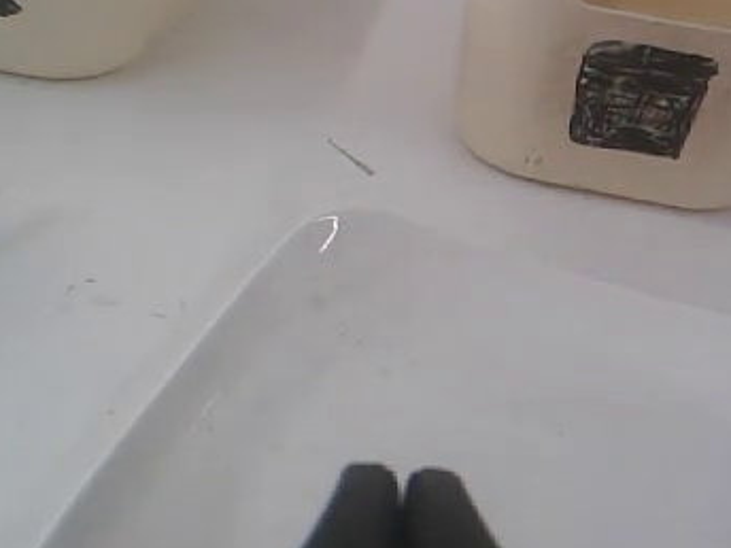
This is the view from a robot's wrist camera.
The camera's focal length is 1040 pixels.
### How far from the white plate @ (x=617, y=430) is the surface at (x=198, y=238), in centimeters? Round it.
19

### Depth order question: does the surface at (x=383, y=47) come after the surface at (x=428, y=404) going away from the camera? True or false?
True.

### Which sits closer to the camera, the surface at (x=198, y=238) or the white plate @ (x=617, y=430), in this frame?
white plate @ (x=617, y=430)

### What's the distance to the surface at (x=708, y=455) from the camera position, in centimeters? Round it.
36

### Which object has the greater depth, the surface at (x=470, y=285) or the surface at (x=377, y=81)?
surface at (x=377, y=81)

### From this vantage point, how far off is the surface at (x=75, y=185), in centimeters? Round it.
47

